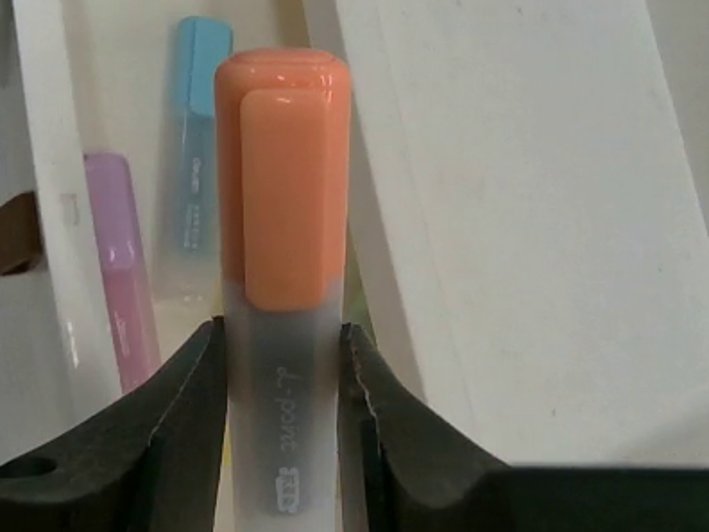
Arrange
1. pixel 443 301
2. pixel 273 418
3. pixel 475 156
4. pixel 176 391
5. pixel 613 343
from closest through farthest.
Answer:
pixel 176 391, pixel 273 418, pixel 443 301, pixel 475 156, pixel 613 343

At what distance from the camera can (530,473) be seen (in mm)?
34

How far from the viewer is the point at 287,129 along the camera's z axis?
114 millimetres

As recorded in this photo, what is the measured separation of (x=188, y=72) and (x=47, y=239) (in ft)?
0.37

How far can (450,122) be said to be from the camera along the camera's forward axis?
0.837 feet

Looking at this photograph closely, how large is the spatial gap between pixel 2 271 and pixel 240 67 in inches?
5.64

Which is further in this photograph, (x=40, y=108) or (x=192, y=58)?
(x=192, y=58)

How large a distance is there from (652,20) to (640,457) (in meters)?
0.20

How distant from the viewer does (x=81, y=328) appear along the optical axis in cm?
19.0

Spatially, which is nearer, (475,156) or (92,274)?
(92,274)

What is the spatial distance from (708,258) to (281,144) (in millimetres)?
269

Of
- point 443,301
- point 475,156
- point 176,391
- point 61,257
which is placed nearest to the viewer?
point 176,391

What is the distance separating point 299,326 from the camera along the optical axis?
0.13 m

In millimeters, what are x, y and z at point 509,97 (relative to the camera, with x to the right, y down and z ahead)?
(60, -65, 274)

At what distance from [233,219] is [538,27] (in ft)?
0.70

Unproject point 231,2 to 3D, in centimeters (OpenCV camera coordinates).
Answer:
(-5.4, -11.6, 30.5)

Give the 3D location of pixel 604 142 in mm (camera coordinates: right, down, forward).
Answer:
(104, -52, 299)

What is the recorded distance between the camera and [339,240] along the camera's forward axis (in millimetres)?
126

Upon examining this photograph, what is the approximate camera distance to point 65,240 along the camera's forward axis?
19.2cm

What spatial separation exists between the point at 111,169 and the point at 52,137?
0.06 meters

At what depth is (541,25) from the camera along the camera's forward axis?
0.29 metres

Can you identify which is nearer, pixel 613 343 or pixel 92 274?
pixel 92 274

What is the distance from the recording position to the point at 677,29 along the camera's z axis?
1.068 feet
